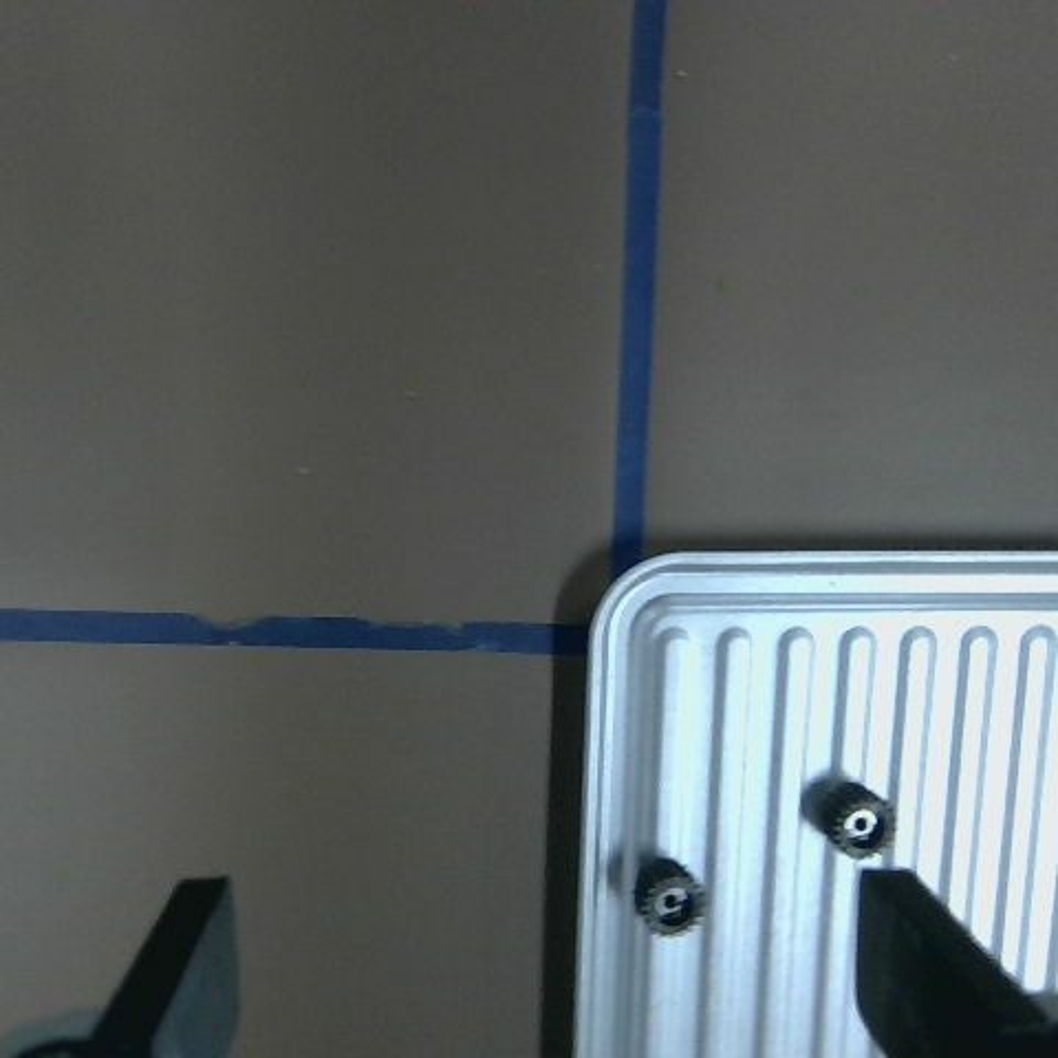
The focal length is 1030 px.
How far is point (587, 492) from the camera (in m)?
0.322
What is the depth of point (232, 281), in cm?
30.9
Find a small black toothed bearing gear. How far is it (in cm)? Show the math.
Position in the image: (671, 902)
Edge pixels: (641, 871), (694, 924)
Apparent size = √((694 - 641)² + (924 - 871)²) = 75 px
Real size ≈ 2.3 cm
Depth = focal length · real size / apparent size = 1030 · 2.3 / 75 = 31.6 cm
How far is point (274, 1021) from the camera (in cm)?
33.6
